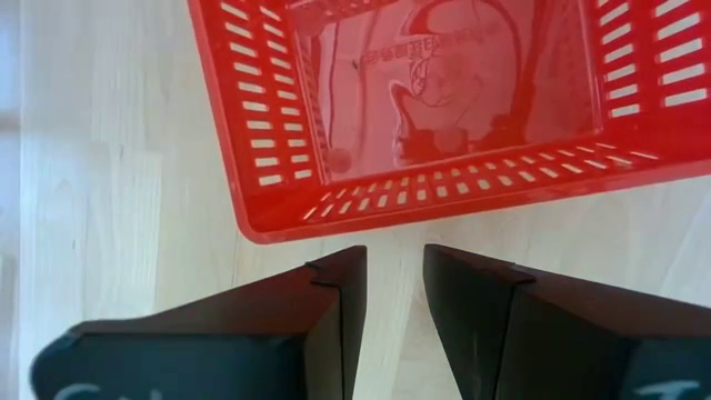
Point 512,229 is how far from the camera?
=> 168 millimeters
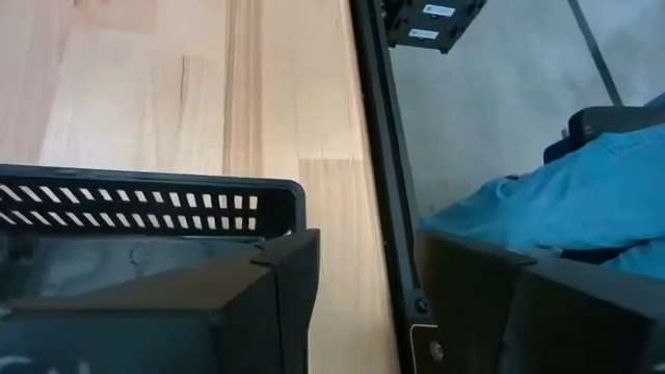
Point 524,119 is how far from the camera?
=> 1251 millimeters
